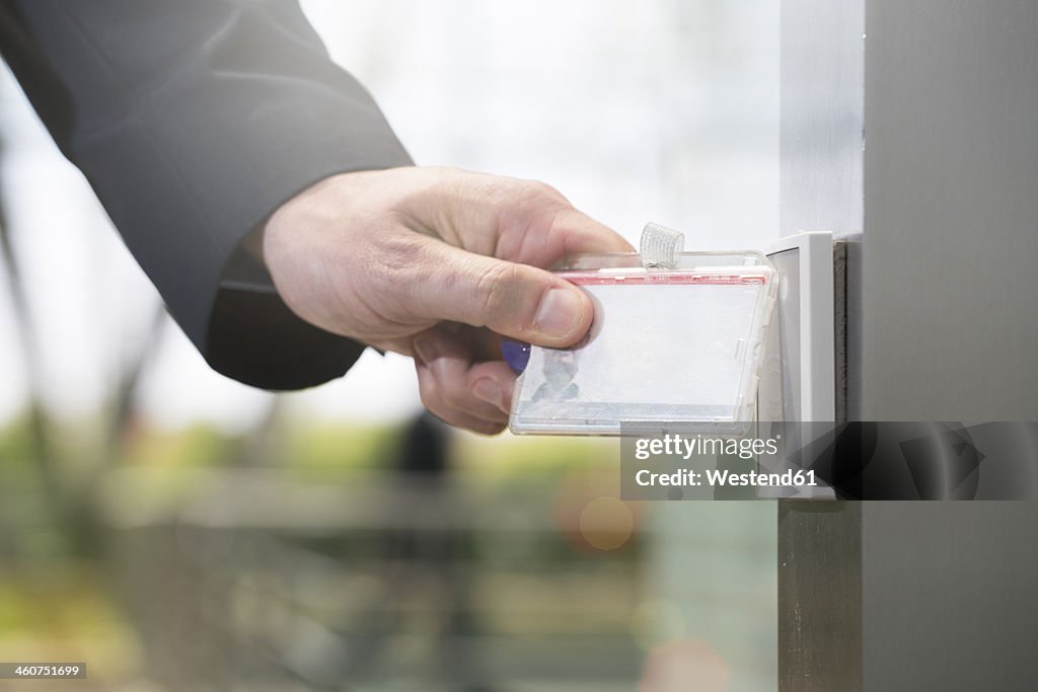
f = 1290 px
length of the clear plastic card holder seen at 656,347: 3.8 inches.
